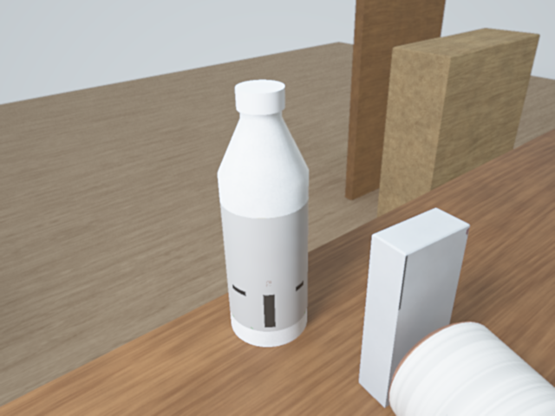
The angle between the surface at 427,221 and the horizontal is 0 degrees.
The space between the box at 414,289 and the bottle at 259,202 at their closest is 5.9 cm.
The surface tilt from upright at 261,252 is 0 degrees.
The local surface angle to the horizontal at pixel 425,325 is 90 degrees.
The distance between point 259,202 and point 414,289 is 10.4 cm.
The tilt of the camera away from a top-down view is 61 degrees.
